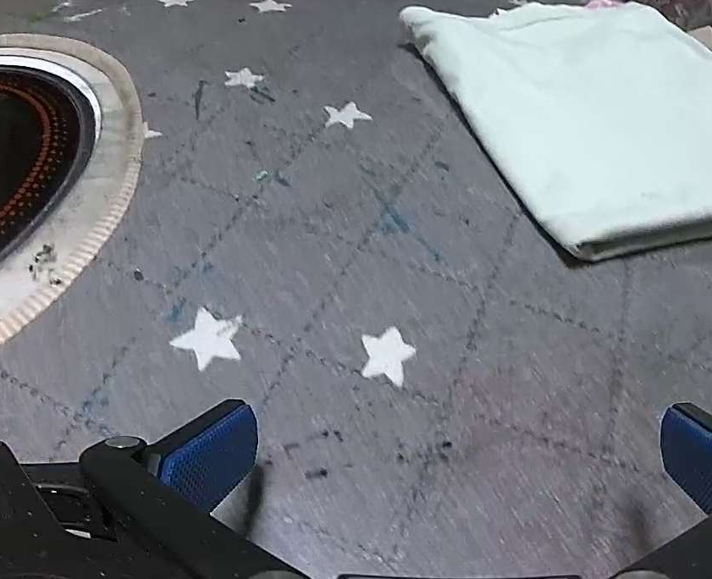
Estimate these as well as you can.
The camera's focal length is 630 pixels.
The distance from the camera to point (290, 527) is 16.4 cm.
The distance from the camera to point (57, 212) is 25.1 cm.
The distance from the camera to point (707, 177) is 26.4 cm.
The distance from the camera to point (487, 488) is 17.5 cm.
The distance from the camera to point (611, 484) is 17.6 cm.
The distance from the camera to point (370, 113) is 31.9 cm.
